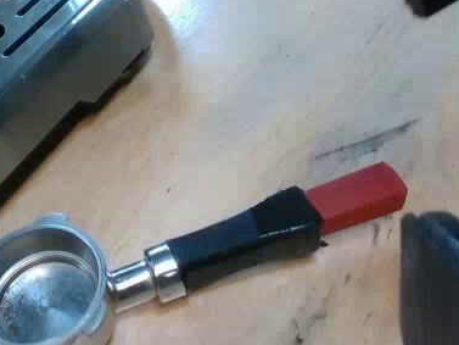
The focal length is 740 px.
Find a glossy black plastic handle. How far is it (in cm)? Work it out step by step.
Position in the image: (283, 227)
Edge pixels: (180, 270), (318, 212)
Size in the image = √((318 - 180)² + (270 - 212)²) = 150 px
True size ≈ 7.0 cm
Depth = focal length · true size / size in the image = 740 · 7.0 / 150 = 34.5 cm
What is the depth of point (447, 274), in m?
0.10
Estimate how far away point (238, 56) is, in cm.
47.4
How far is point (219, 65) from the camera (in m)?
0.47
